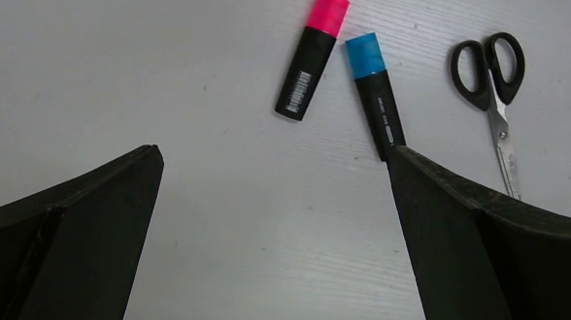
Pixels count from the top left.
Quick check: is the blue-capped highlighter at (371,77) more than 20 in away from the fingertips on the gripper, as the crow flies?
[A] No [B] Yes
A
As seen in the picture, which way should the gripper move horizontally to close the gap between itself and the pink-capped highlighter at (318,41)?
[A] right [B] left
A
